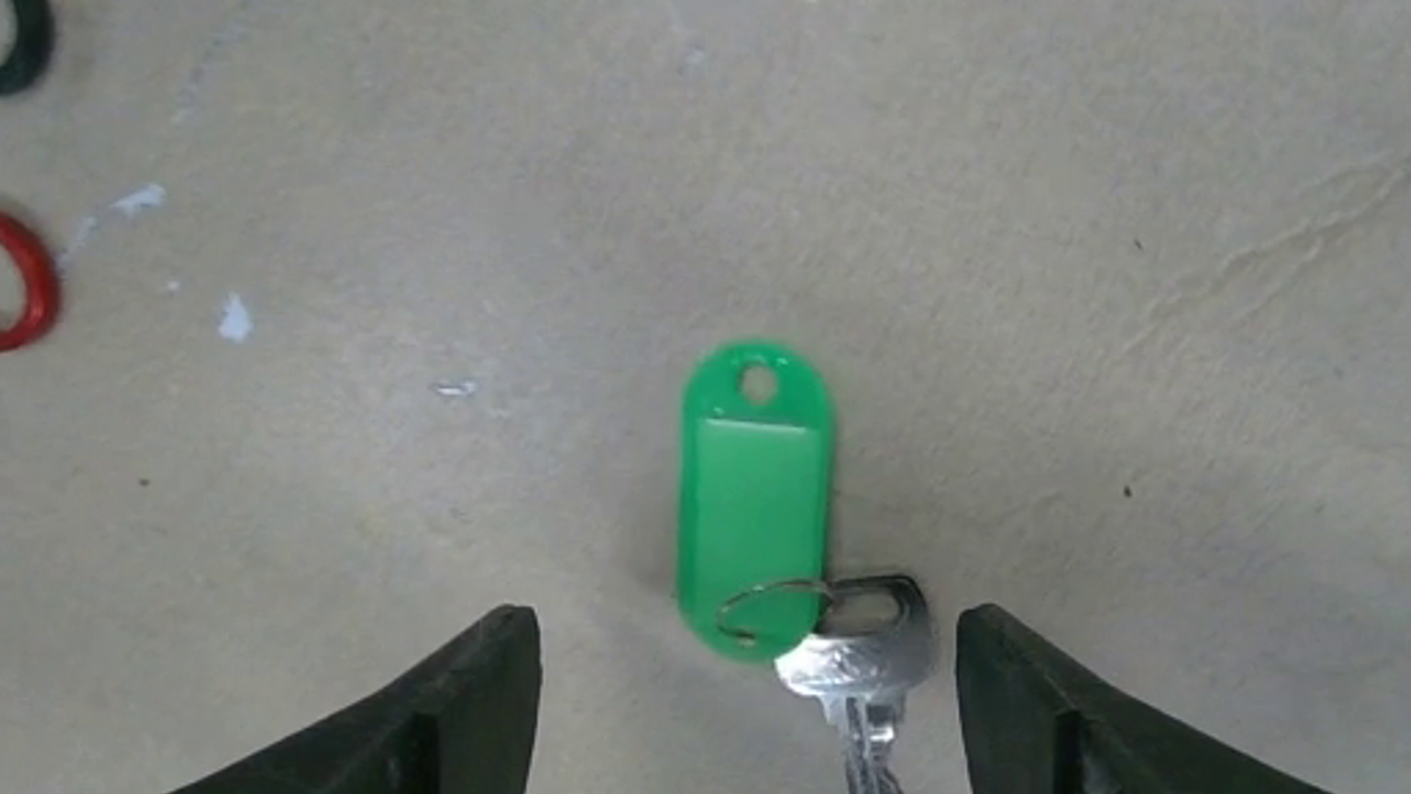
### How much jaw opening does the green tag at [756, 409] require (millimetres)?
about 22 millimetres

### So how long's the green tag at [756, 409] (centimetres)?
about 4.8 centimetres

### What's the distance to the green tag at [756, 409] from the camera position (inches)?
about 6.1 inches

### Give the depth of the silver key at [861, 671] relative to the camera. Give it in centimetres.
about 16.8 centimetres

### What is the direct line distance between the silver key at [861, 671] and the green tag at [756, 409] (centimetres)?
about 4.4 centimetres

